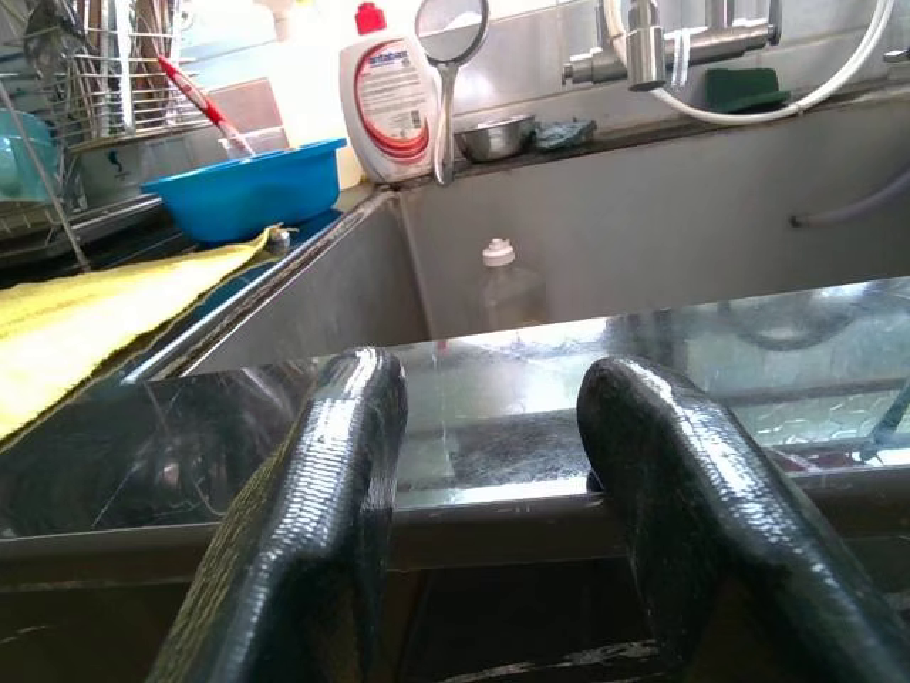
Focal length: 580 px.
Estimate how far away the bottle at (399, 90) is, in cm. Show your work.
Real size ≈ 9.1 cm
Endpoints: (341, 95), (436, 88)
Apparent size = √((436 - 341)² + (95 - 88)²) = 95 px
Distance from the camera = focal length · real size / apparent size = 580 · 9.1 / 95 = 55.6 cm
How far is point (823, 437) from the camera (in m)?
0.105
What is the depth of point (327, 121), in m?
0.571
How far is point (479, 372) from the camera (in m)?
0.158
